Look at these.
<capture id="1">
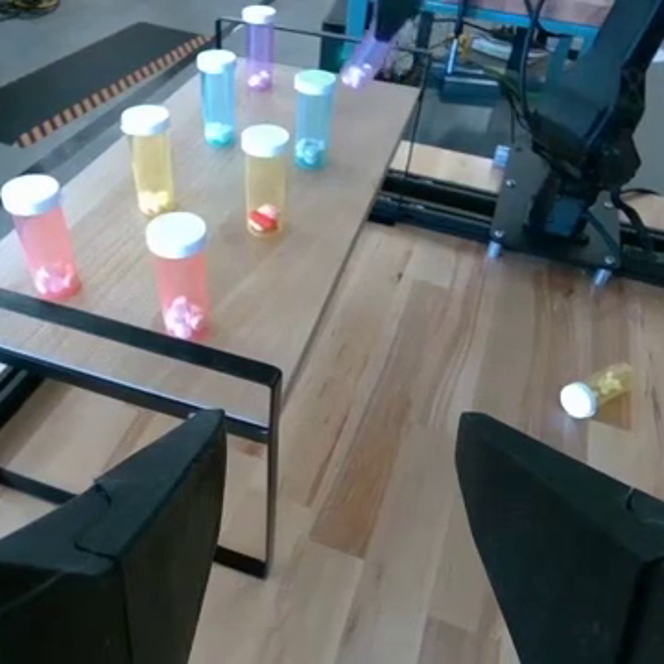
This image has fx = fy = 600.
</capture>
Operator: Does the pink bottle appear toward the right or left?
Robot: left
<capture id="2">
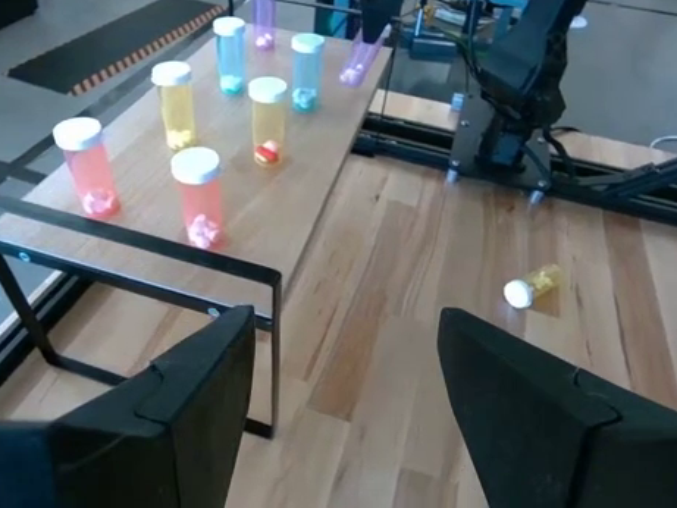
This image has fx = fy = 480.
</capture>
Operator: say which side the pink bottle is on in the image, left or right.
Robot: left
